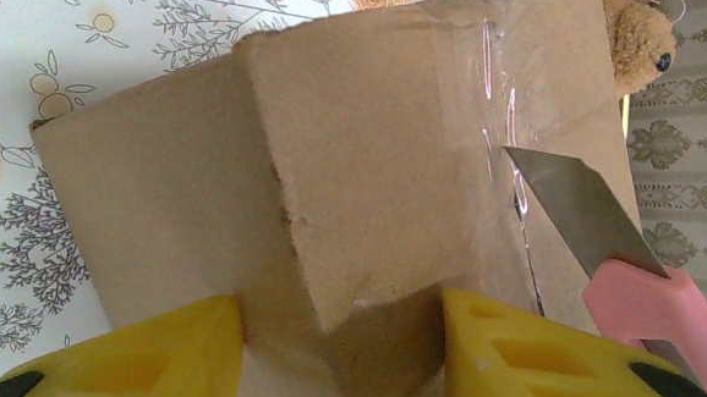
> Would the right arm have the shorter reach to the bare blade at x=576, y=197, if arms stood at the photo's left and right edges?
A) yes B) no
A)
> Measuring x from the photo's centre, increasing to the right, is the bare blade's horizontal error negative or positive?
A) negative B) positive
B)
